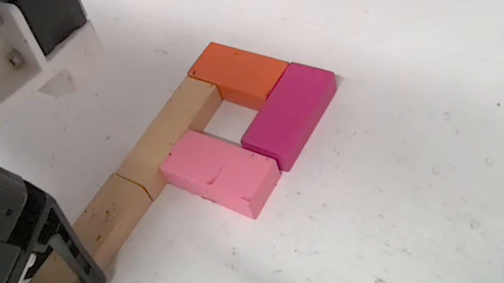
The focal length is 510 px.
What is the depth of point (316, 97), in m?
0.285
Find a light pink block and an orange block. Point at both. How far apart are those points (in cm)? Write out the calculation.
Light pink block: pixel (209, 166), depth ≈ 27.8 cm
Orange block: pixel (245, 74), depth ≈ 31.1 cm
Difference across the image ≈ 5.5 cm
Depth difference = 31.1 − 27.8 = 3.3 cm
Distance = √(difference across the image² + depth difference²) = √(5.5² + 3.3²) = 6.4 cm
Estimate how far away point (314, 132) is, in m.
0.291
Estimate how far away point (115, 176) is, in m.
0.293
